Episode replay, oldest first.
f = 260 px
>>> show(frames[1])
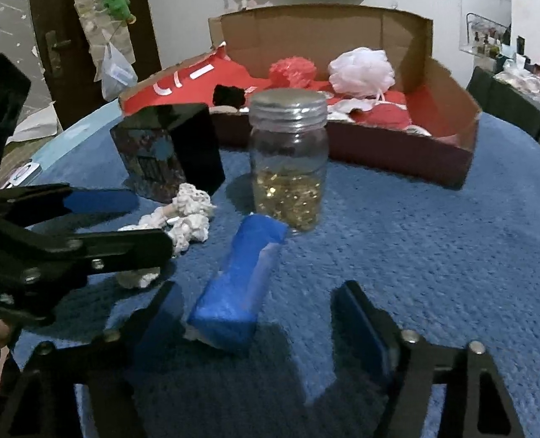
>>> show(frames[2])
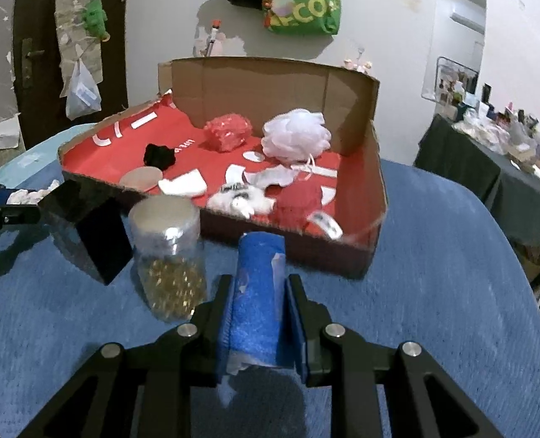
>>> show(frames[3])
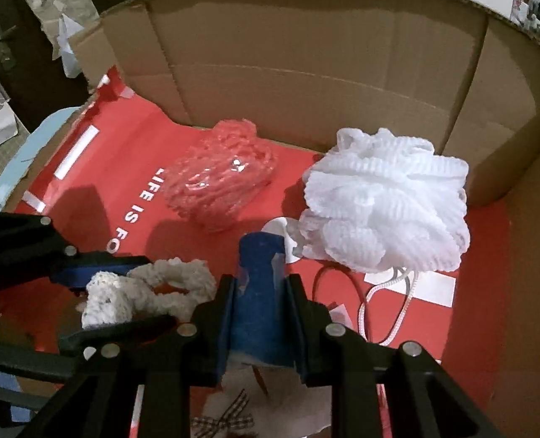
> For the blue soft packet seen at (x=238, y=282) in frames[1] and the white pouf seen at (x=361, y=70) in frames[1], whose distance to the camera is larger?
The white pouf
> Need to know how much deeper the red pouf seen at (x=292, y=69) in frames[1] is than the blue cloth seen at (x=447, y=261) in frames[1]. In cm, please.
18 cm
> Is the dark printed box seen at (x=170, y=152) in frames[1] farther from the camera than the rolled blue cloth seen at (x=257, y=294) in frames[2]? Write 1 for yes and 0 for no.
1
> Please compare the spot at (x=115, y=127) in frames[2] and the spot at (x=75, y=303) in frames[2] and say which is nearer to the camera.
The spot at (x=75, y=303) in frames[2]
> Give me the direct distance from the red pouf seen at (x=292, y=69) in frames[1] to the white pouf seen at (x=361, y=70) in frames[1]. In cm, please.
9 cm
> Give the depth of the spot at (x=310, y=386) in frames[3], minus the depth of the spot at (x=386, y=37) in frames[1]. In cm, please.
-22 cm
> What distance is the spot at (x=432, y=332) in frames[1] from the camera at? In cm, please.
10 cm
